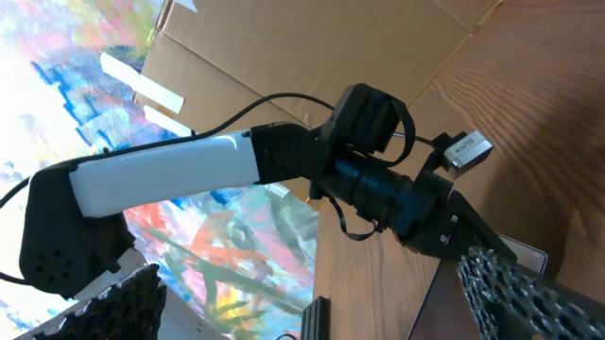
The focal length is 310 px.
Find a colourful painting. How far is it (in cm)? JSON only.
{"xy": [230, 237], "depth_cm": 104.1}
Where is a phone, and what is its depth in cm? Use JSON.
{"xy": [444, 321], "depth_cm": 33.3}
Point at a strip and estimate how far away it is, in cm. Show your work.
Location: (116, 69)
Edges: (100, 59), (180, 107)
Size in pixels = sqrt((180 - 100)**2 + (107 - 59)**2) = 93 px
Actual size ~ 23.2 cm
Distance = focal length * actual size / size in pixels = 310 * 23.2 / 93 = 77.3 cm
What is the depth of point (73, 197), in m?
0.284
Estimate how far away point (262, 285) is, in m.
1.144
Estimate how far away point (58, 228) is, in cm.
27.8
